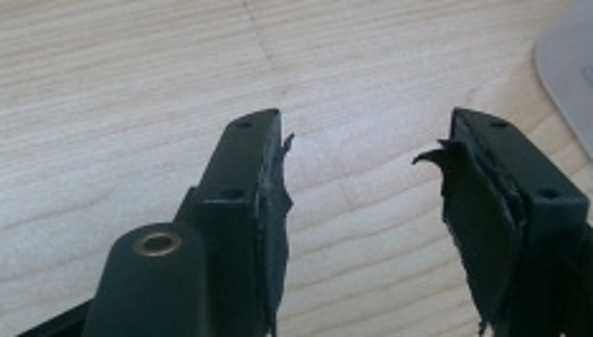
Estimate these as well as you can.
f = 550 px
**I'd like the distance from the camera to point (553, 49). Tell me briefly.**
It's roughly 8.0 in from the lens.

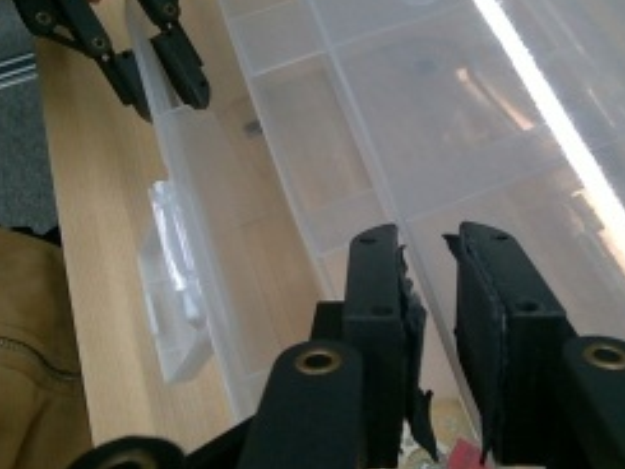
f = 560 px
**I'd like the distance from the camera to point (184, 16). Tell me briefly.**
It's roughly 16.6 in from the lens.

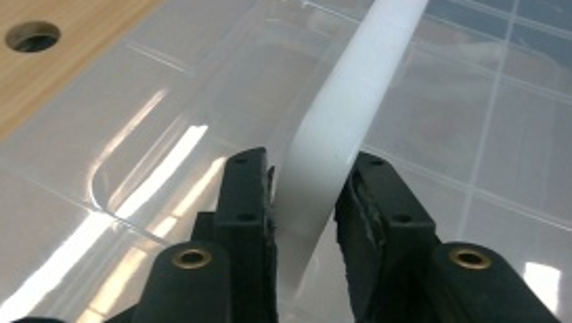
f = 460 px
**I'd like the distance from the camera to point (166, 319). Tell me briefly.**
It's roughly 2.3 in from the lens.

